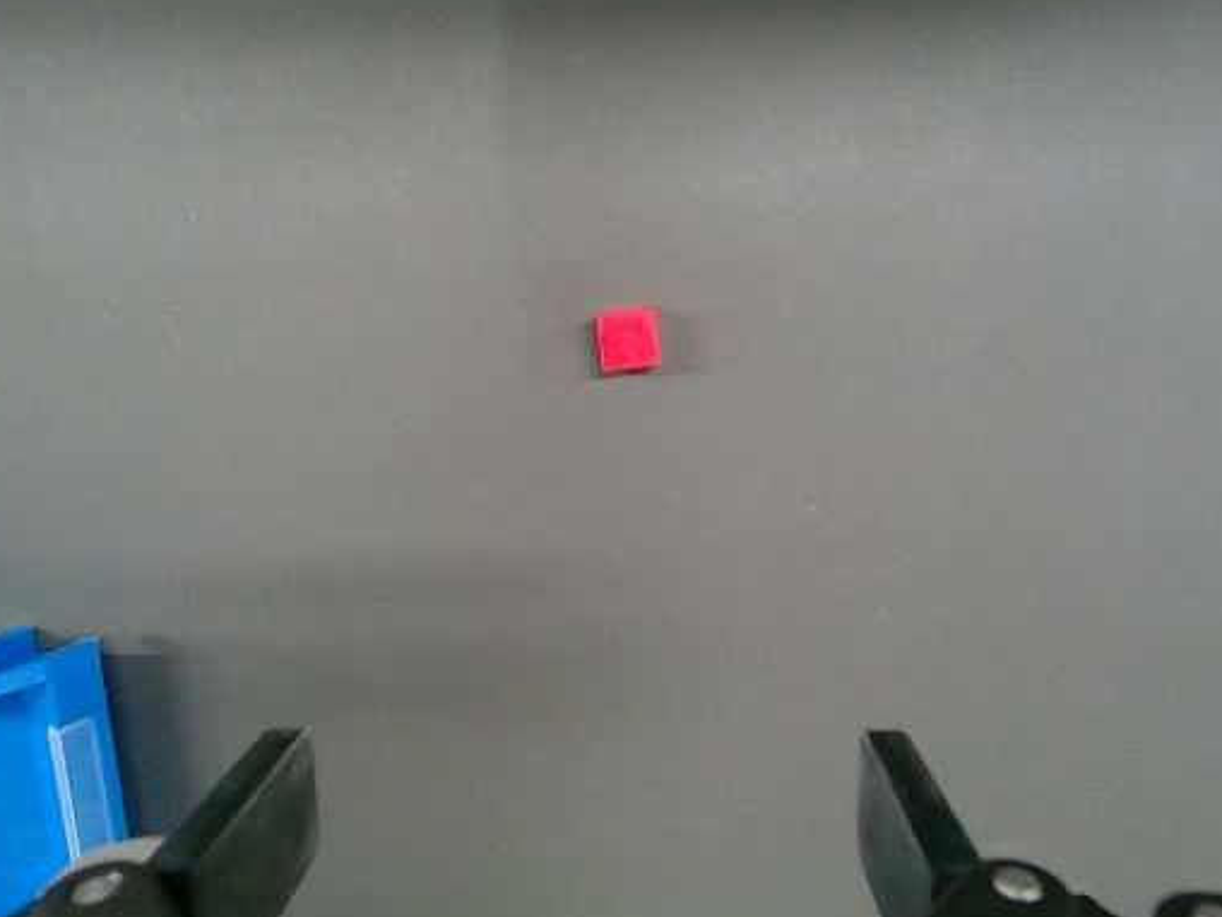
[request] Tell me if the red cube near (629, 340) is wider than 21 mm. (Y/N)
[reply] Y
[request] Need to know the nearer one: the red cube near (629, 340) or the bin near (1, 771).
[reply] the red cube
